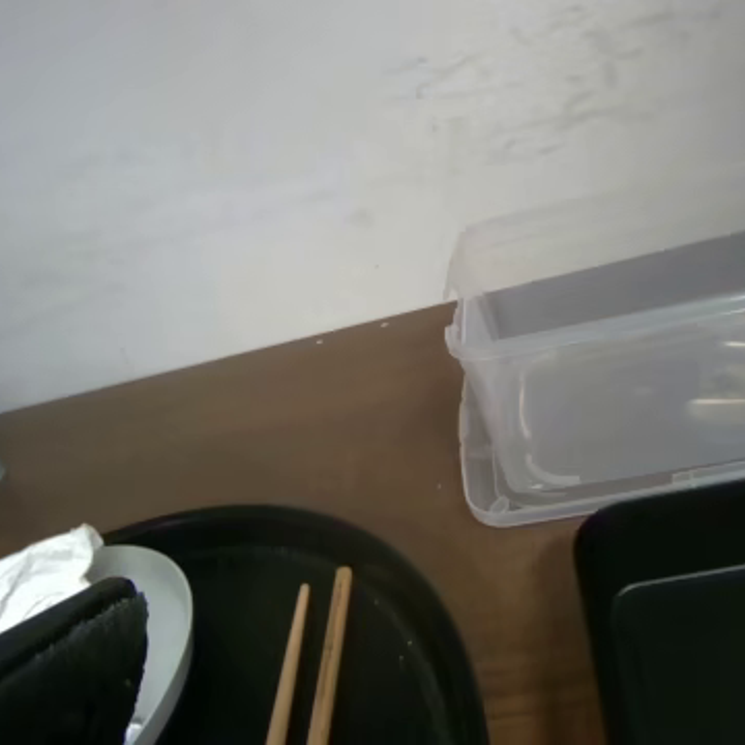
fingertip plane to the round black tray at x=251, y=549 - 9 inches
sideways alignment to the round black tray at x=251, y=549 - 5 inches to the left
